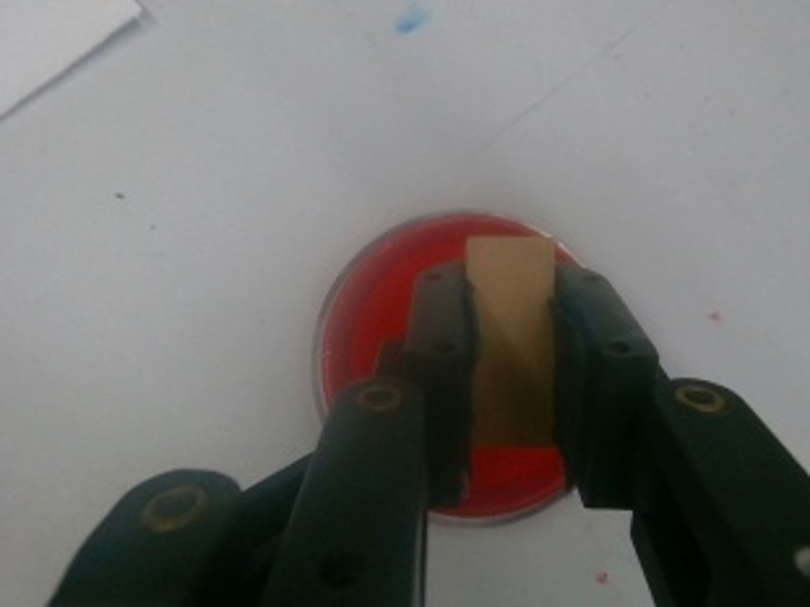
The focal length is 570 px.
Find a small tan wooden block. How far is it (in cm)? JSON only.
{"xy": [509, 261], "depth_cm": 10.0}
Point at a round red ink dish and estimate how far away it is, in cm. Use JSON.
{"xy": [516, 483], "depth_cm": 13.6}
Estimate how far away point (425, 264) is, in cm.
14.7
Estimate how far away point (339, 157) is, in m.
0.162
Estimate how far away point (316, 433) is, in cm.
14.7
